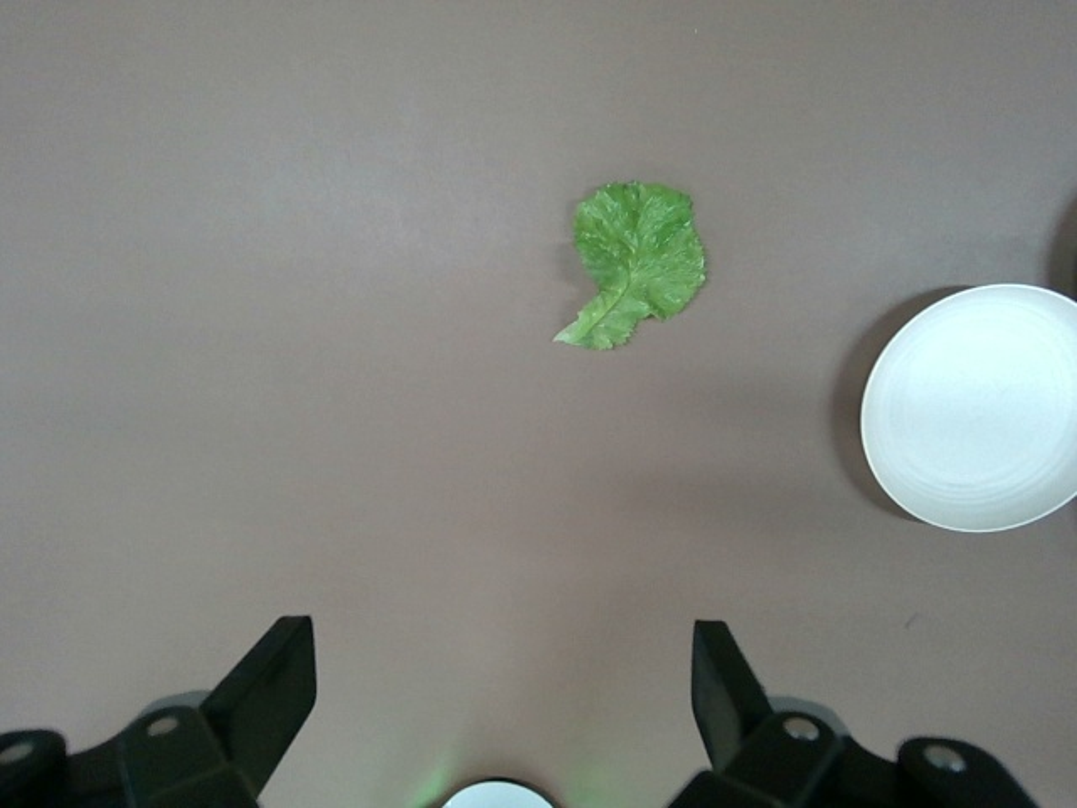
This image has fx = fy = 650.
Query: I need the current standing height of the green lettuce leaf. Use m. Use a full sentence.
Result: In this pose, the height of the green lettuce leaf is 0.016 metres.
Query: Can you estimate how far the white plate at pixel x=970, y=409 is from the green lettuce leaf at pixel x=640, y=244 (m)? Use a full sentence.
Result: In the real scene, the green lettuce leaf at pixel x=640, y=244 and the white plate at pixel x=970, y=409 are separated by 0.341 metres, point to point.
